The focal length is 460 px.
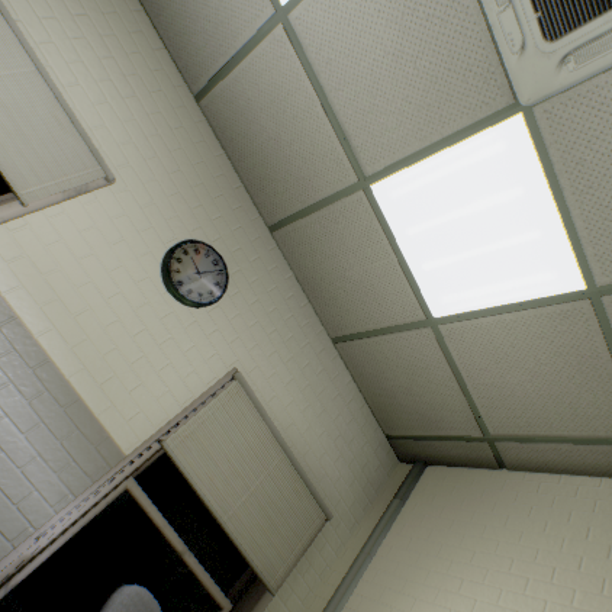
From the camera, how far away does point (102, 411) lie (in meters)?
2.61

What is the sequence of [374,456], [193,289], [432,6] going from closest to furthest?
[432,6] < [193,289] < [374,456]

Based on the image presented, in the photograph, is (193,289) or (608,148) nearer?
(608,148)

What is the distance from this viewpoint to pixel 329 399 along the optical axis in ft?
12.0

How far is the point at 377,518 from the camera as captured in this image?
11.7 feet

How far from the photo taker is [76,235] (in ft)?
8.85

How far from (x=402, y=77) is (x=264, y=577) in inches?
120

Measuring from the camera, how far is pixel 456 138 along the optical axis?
2342mm

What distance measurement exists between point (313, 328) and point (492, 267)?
1.55m

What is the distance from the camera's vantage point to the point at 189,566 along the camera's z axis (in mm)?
2845

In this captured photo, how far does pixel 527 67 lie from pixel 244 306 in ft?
7.20

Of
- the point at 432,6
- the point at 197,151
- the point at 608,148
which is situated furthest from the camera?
the point at 197,151

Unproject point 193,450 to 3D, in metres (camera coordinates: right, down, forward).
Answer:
(-0.66, 0.87, 2.82)

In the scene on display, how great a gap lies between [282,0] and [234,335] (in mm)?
1988

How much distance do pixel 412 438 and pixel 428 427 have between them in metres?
0.27

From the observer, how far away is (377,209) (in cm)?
286

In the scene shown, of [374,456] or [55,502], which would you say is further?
[374,456]

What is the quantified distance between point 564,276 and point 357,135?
1.38 metres

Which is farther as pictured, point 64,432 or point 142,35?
point 142,35

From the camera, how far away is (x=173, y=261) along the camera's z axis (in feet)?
9.75

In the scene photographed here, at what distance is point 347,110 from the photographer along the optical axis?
104 inches

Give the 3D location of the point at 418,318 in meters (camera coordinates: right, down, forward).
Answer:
(0.77, 0.09, 3.07)

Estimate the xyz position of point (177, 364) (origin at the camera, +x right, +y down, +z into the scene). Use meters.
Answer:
(-0.77, 0.37, 2.92)
